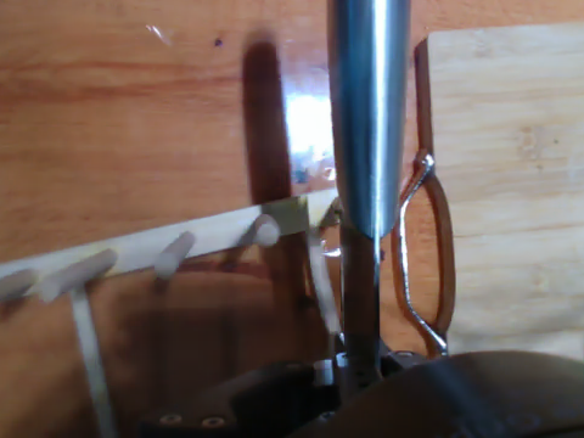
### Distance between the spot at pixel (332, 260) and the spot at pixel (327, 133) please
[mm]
73 millimeters

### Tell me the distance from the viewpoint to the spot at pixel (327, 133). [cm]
31.6 centimeters

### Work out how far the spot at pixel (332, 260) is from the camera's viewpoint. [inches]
12.4 inches

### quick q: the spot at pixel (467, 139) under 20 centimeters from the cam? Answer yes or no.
no

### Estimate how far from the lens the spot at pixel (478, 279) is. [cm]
30.7 centimeters

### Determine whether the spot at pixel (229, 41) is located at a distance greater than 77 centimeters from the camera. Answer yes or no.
no

